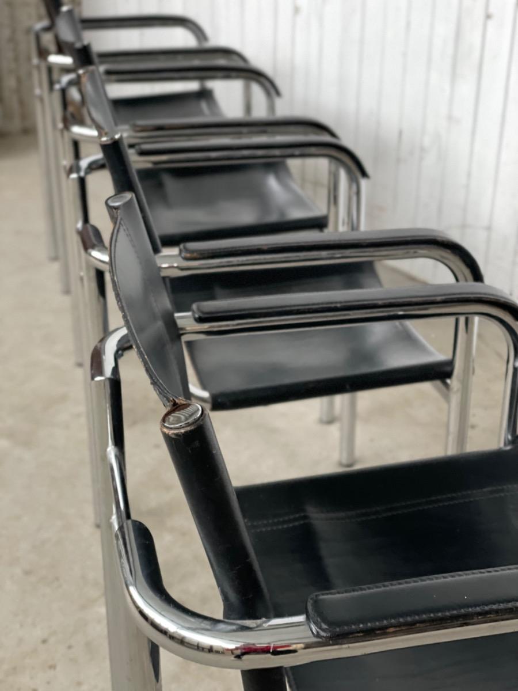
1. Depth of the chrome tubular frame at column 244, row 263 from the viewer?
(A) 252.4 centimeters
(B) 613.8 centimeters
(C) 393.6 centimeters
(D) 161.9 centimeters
D
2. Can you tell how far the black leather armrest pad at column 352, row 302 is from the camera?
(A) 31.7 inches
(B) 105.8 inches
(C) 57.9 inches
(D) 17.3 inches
C
